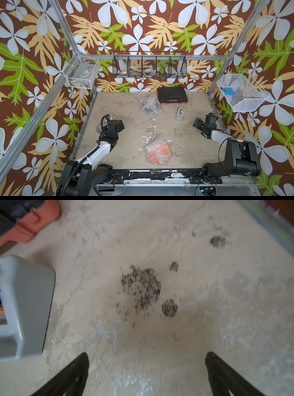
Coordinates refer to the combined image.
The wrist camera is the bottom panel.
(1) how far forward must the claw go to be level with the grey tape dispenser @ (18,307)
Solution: 4.9 cm
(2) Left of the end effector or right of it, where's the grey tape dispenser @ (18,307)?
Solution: left
